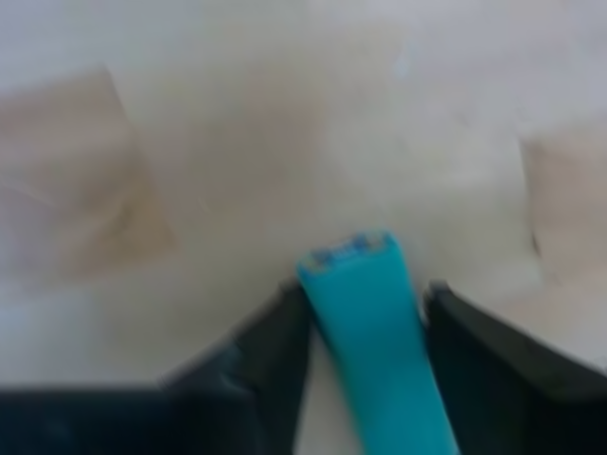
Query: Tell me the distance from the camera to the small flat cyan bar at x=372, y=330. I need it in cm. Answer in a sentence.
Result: Relative to the camera, the small flat cyan bar at x=372, y=330 sits at a depth of 8.5 cm.
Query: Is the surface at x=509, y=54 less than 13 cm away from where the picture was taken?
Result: yes
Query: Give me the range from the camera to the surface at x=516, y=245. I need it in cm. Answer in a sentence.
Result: In camera coordinates, the surface at x=516, y=245 has a depth of 9.5 cm.
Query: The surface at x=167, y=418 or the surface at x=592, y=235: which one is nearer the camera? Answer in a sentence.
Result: Of the two, the surface at x=167, y=418 and the surface at x=592, y=235, the one nearest the camera is the surface at x=167, y=418.
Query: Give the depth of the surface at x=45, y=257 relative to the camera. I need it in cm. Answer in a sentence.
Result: The distance from the camera to the surface at x=45, y=257 comes out to 8.8 cm.
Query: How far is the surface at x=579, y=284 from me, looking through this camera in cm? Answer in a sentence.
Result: The surface at x=579, y=284 sits 9.9 cm from the camera.
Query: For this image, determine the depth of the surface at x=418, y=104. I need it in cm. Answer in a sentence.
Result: Looking through the camera, the surface at x=418, y=104 is about 8.7 cm away.
